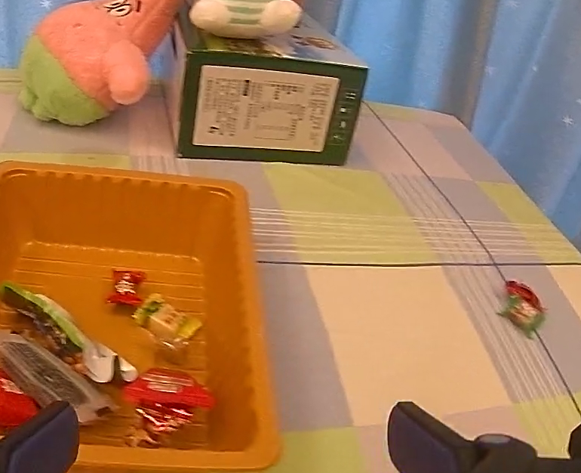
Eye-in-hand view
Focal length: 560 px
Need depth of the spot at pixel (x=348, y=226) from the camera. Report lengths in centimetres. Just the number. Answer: 58.2
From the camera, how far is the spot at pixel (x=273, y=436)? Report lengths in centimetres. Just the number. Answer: 28.7
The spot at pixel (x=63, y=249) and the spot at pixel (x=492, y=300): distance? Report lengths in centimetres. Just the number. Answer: 40.8
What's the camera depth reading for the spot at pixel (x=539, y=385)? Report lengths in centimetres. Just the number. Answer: 45.5
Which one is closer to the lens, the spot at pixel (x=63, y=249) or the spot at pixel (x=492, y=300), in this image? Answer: spot at pixel (x=63, y=249)
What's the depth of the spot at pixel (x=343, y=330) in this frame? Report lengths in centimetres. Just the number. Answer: 46.1
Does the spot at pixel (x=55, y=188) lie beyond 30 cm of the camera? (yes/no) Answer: Yes.
